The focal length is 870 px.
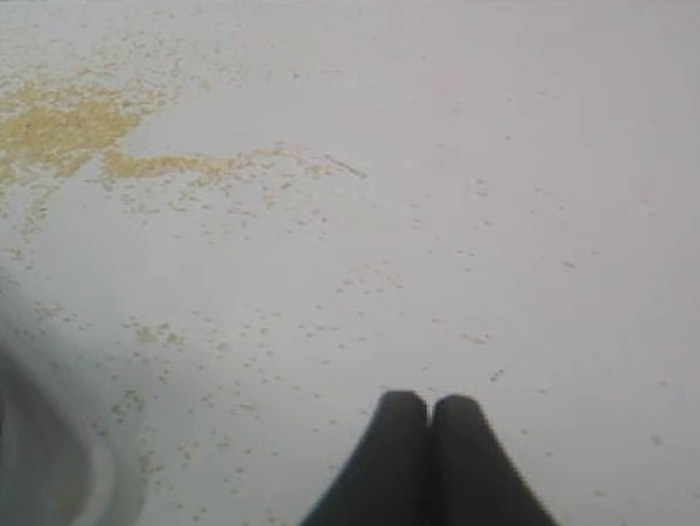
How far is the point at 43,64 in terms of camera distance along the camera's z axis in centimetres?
63.8

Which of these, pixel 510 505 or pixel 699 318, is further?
pixel 699 318

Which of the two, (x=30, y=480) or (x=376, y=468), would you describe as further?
(x=30, y=480)

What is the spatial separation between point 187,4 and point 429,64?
0.233 metres

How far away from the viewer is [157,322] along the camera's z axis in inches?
15.80

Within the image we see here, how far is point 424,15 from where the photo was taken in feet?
2.146

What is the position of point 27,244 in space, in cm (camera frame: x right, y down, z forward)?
(-16.2, -1.0, 46.0)

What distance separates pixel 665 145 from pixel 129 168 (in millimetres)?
306

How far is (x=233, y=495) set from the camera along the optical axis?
322 millimetres

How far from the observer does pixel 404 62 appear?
0.593 meters

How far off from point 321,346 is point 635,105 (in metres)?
0.268

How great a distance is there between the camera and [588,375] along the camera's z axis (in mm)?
347

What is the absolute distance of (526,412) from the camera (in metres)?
0.336

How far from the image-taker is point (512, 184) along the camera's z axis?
0.461 m

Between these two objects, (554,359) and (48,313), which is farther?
(48,313)

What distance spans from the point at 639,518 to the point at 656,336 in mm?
92

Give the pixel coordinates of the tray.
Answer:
[44, 489]

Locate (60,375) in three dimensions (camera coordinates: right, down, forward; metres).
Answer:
(-0.120, 0.046, 0.381)
